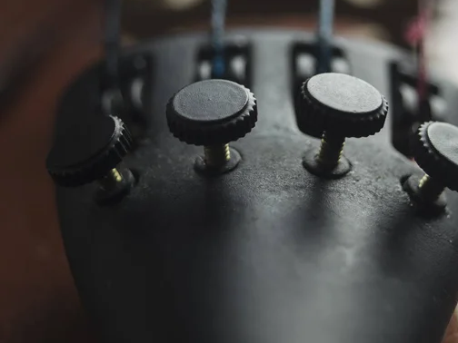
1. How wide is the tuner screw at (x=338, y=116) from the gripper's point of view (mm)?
9 millimetres
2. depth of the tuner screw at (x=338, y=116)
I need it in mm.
90 millimetres
